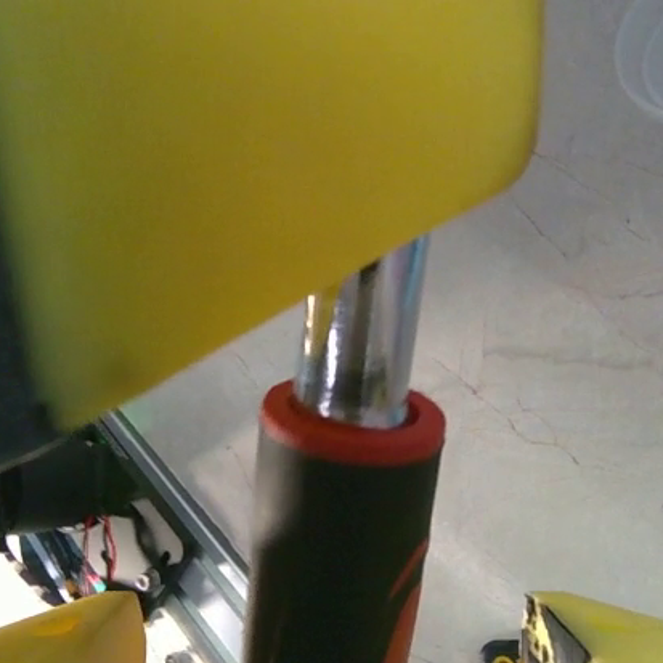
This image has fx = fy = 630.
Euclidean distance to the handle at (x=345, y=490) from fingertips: 4 centimetres
